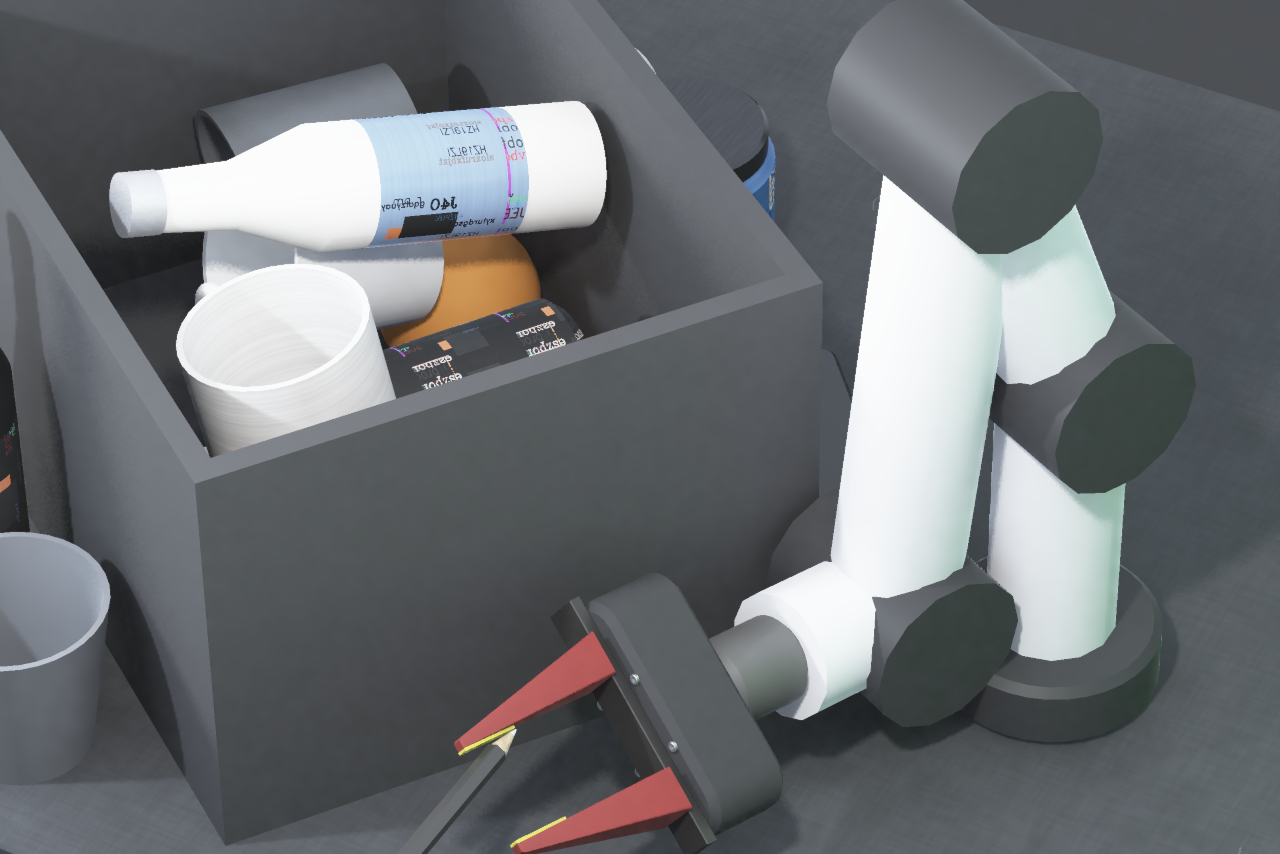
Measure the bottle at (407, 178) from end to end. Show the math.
Actual span ≈ 23.6 cm
Opposite edges: (110, 206), (605, 161)
Apparent span = sqrt((605 - 110)^2 + (206 - 161)^2) = 497 px
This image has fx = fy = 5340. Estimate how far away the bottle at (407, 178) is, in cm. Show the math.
Depth = focal length * actual span / apparent span = 5340 * 23.6 / 497 = 253.6 cm
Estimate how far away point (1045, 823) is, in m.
2.419
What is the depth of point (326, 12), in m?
2.659
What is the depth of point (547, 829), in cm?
229.7
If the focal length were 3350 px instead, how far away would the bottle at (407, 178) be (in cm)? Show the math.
Depth = focal length * actual span / apparent span = 3350 * 23.6 / 497 = 159.1 cm
